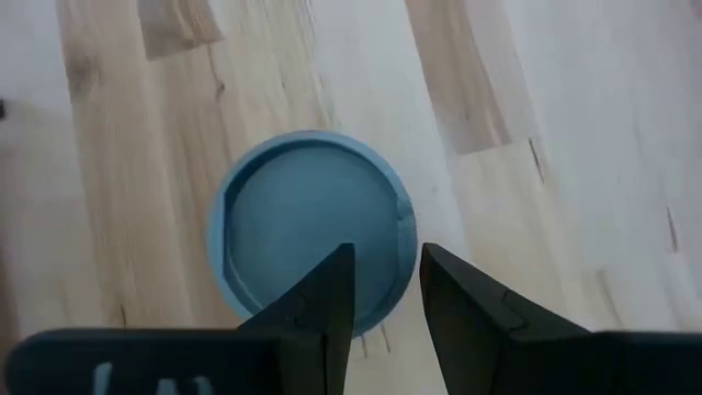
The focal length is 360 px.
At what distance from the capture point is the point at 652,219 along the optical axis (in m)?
0.154

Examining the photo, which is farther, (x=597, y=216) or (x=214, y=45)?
(x=214, y=45)

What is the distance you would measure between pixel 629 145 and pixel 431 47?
0.099 m

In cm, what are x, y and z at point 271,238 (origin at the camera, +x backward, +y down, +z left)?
(-11.5, 1.2, 2.7)

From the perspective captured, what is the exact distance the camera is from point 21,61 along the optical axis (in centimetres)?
18.5

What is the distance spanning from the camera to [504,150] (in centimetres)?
16.2

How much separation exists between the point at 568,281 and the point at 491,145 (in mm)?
68

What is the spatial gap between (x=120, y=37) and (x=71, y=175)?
7.4 centimetres

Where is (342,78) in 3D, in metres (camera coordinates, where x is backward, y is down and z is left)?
(-0.171, -0.059, 0.006)

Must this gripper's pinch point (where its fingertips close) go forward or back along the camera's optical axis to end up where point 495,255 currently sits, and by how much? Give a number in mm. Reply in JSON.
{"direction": "forward", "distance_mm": 49}

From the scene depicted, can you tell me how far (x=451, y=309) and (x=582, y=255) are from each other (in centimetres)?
11.0

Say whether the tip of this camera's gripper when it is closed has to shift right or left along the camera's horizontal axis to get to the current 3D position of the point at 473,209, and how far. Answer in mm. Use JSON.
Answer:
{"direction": "right", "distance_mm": 43}

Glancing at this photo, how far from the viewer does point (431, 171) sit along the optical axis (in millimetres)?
164

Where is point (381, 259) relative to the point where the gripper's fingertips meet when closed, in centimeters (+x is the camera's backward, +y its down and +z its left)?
(-0.6, 0.0, 0.2)

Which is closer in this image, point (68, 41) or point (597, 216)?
point (597, 216)

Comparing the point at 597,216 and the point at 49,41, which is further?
the point at 49,41

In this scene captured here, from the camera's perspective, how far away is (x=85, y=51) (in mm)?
183

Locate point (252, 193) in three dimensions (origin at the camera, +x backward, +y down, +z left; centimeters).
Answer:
(-11.4, -0.2, 3.3)

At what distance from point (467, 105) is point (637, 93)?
76mm

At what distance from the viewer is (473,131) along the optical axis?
164 millimetres

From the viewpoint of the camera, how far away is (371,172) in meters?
0.112

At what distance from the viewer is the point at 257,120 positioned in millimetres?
173

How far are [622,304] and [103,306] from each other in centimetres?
23.8

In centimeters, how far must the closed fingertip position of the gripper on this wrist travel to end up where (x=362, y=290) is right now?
1.5

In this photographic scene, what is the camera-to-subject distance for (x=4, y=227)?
17.8 centimetres
